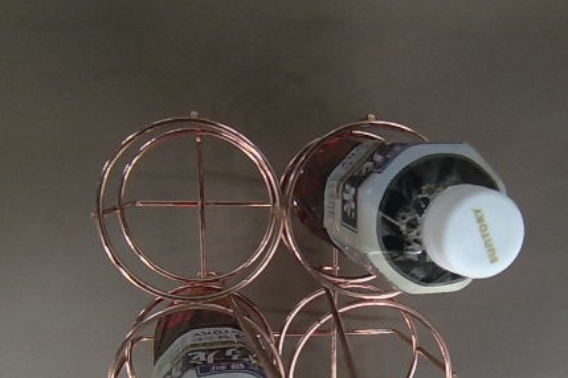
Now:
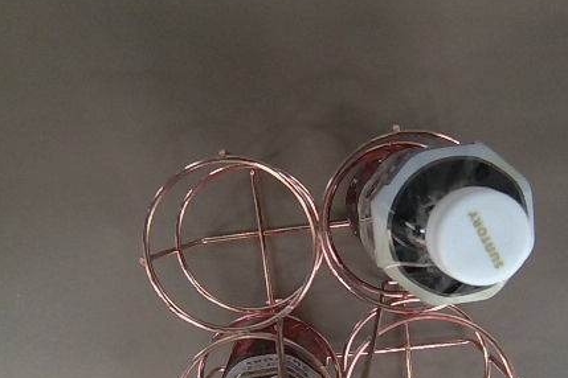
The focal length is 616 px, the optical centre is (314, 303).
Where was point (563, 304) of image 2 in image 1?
[556, 302]
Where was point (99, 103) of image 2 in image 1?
[113, 116]
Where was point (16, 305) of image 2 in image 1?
[35, 310]
